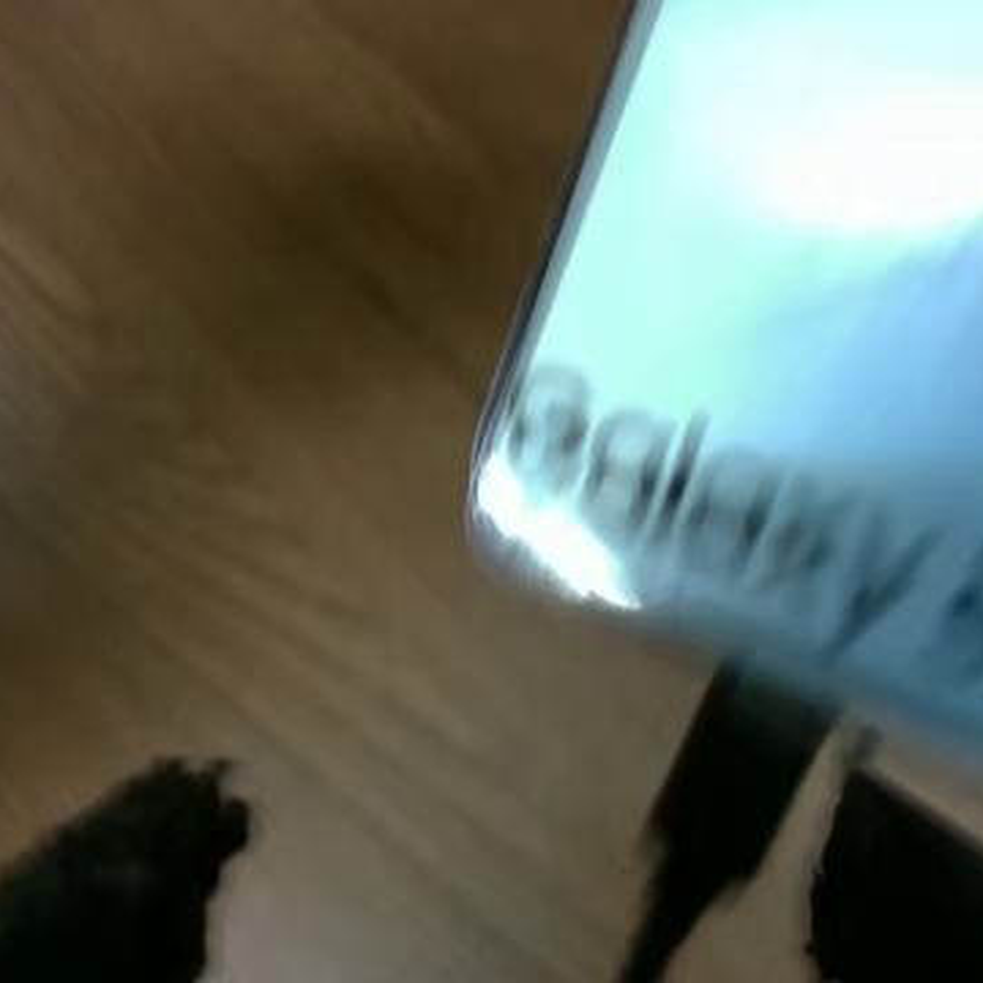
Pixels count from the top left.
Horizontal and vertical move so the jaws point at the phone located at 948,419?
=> 1.6 inches right and 1.7 inches up, then it's aligned.
